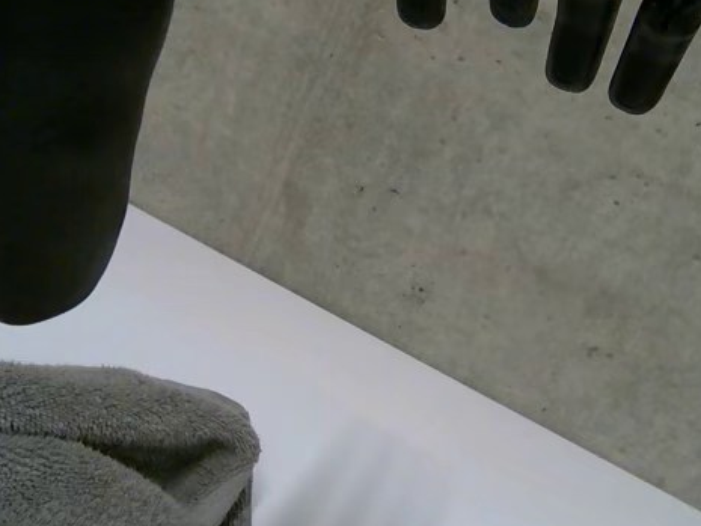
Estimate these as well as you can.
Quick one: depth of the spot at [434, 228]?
66.3 centimeters
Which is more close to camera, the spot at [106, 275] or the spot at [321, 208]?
The spot at [106, 275]
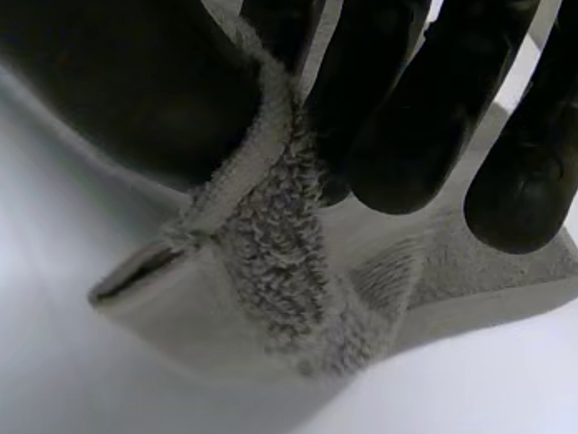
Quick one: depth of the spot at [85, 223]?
23.1 centimeters
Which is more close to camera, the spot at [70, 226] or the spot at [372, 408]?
The spot at [70, 226]
